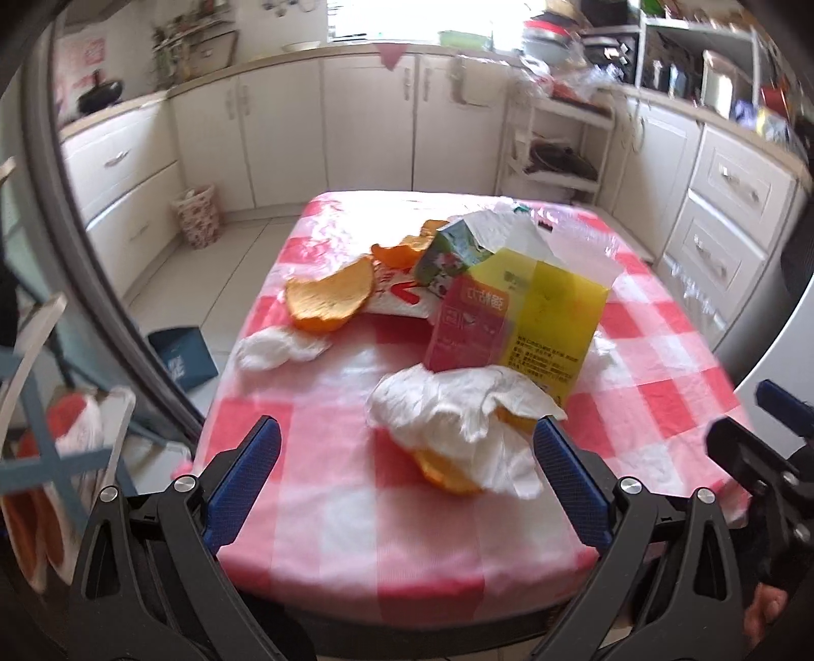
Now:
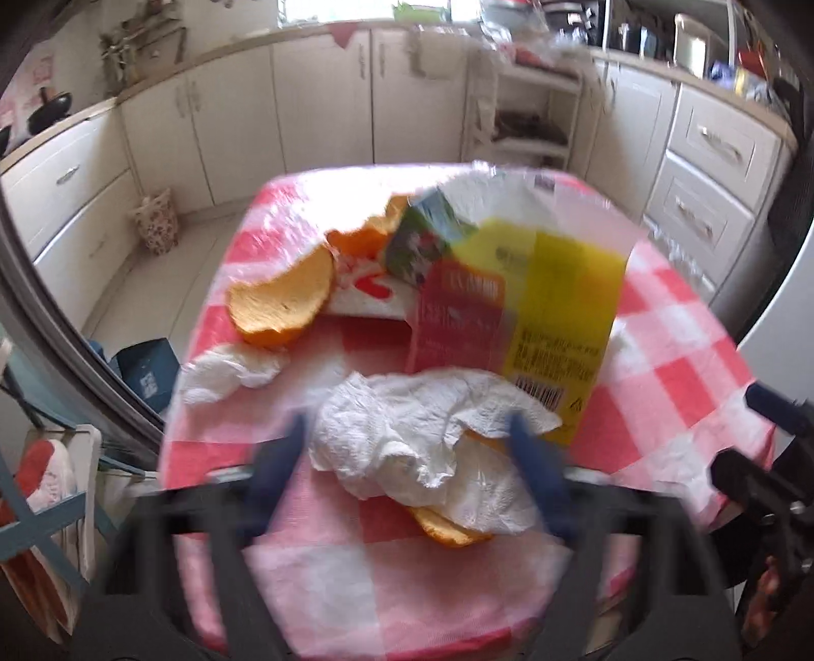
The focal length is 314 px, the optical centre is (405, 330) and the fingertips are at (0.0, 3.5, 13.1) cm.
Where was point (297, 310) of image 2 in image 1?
[341, 305]
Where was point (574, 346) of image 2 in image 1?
[558, 353]
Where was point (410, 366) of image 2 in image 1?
[428, 357]
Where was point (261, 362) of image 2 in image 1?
[307, 343]
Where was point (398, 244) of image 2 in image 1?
[427, 261]
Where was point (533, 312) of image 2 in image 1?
[528, 323]
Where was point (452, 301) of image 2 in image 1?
[466, 309]
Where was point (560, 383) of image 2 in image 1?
[544, 381]
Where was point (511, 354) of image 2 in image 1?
[507, 354]
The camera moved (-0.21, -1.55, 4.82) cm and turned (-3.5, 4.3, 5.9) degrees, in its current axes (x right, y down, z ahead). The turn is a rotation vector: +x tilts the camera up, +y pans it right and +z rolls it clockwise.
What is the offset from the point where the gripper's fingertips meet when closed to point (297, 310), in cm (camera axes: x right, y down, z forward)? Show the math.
Same point in image 1: (341, 305)
Lens distortion: too large to triangulate
Depth ≈ 19.5 cm
Right of the camera ≈ -6.9 cm
Down from the camera ≈ -1.3 cm
From the fingertips = (right, down, depth) - fingertips = (-6.9, -1.3, 19.5) - (0.0, 3.5, 13.1) = (-6.9, -4.8, 6.4) cm
Between the fingers? no
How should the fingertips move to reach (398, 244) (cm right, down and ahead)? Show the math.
Same point in image 1: (427, 261)
Lens distortion: small
Without the rotation = (427, 261) rotated by (3.5, -4.3, -5.9) degrees = (395, 240)
Disparity in y = 240 - 244 = -4 px, too small to triangulate
Depth ≈ 16.0 cm
Right of the camera = (x - centre x) · depth / focal length = (398 - 405) · 16.0 / 314 = -0.4 cm
Down from the camera = (y - centre y) · depth / focal length = (244 - 330) · 16.0 / 314 = -4.4 cm
From the fingertips = (right, down, depth) - fingertips = (-0.4, -4.4, 16.0) - (0.0, 3.5, 13.1) = (-0.4, -7.9, 2.9) cm
Between the fingers? no
